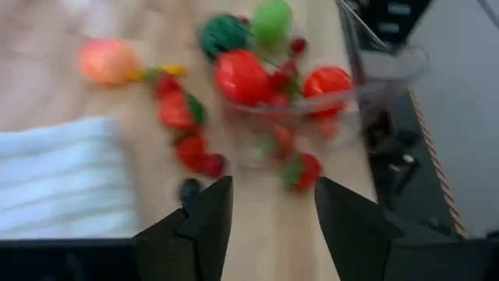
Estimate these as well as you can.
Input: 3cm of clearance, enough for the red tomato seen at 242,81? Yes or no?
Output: No.
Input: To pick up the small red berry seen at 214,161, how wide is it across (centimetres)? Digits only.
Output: 2.0
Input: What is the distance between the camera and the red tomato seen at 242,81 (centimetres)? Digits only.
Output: 24.8
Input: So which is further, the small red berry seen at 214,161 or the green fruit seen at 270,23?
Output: green fruit
